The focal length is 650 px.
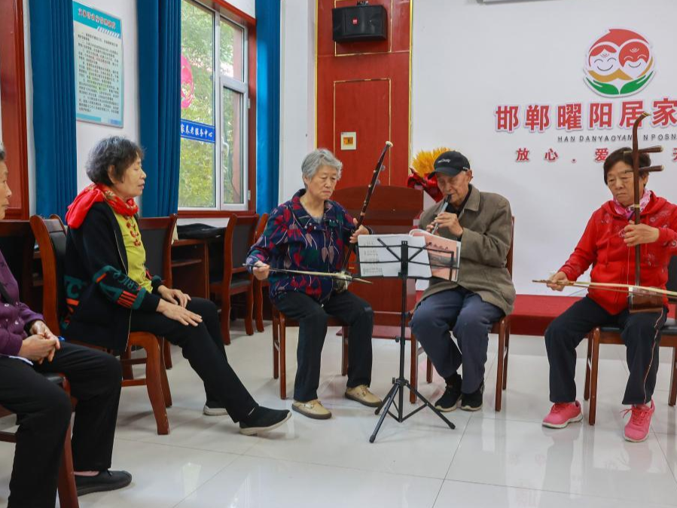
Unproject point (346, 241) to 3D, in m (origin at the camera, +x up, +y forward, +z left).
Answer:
(0.06, 3.21, -0.04)

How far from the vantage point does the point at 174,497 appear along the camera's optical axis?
6.90 ft

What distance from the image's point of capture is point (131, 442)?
2.58 metres

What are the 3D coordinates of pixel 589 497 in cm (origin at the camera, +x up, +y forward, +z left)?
(-79, 213, -81)

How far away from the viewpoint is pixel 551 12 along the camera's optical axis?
17.9 feet

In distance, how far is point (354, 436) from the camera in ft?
8.82

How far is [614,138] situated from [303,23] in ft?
9.52

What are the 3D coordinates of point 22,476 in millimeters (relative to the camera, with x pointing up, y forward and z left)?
(-590, 1716, 839)

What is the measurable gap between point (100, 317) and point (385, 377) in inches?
65.4

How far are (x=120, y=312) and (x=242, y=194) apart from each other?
364cm

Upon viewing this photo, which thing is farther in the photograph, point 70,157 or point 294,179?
point 294,179

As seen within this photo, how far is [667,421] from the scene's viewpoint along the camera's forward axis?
2.90 m

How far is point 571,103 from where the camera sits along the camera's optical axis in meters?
5.45

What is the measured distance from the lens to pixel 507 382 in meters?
3.52

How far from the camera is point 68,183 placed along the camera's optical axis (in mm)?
3582

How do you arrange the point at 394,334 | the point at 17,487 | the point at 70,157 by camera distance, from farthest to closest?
the point at 394,334 > the point at 70,157 > the point at 17,487

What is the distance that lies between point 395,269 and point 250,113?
3761mm

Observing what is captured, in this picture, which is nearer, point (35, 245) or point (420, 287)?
point (35, 245)

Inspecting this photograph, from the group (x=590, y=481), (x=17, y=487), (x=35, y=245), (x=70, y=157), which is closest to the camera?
(x=17, y=487)

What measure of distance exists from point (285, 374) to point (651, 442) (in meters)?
1.64

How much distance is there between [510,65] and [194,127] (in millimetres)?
2697

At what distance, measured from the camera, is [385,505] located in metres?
2.07

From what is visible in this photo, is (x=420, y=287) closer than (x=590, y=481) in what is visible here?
No
